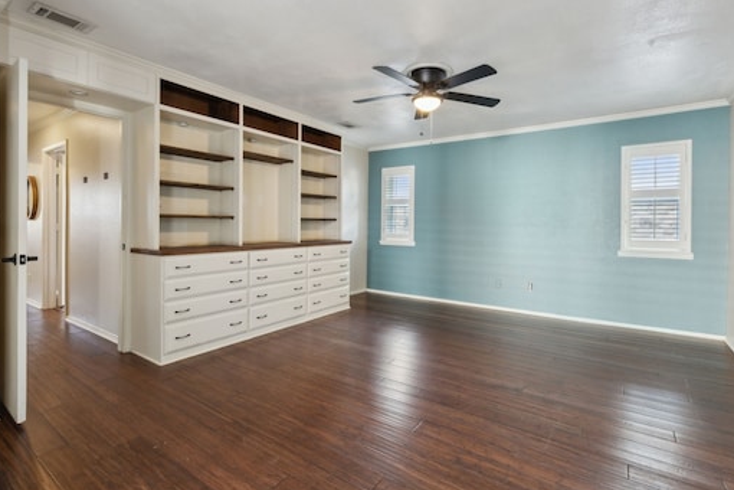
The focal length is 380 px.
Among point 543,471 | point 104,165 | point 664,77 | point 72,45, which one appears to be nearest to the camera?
point 543,471

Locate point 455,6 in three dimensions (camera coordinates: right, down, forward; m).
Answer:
(0.55, -1.48, 2.24)

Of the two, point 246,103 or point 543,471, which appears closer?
point 543,471

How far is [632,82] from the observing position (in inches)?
135

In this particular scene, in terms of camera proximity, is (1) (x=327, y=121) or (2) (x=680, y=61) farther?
(1) (x=327, y=121)

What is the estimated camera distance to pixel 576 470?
1.95 metres

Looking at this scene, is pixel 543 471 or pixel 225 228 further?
pixel 225 228

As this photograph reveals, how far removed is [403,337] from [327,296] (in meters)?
1.37

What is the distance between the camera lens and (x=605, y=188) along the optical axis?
4597mm

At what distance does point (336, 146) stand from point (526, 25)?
134 inches

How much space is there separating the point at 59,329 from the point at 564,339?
5573 millimetres

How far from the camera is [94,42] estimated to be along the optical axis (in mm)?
2803

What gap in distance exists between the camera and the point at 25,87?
2.22m

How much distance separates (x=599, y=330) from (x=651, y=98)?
262 centimetres

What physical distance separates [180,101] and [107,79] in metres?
0.73

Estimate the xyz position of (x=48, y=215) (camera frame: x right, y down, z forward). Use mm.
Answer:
(-4346, -417, 5162)

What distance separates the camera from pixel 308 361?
135 inches

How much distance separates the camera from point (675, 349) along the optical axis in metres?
3.78

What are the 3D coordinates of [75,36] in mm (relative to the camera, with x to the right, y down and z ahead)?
(-2144, -1537, 2712)

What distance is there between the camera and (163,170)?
12.4ft

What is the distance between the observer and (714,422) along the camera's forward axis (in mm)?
2415

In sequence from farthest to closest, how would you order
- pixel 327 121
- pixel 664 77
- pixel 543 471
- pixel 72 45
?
1. pixel 327 121
2. pixel 664 77
3. pixel 72 45
4. pixel 543 471

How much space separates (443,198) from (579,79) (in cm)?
272
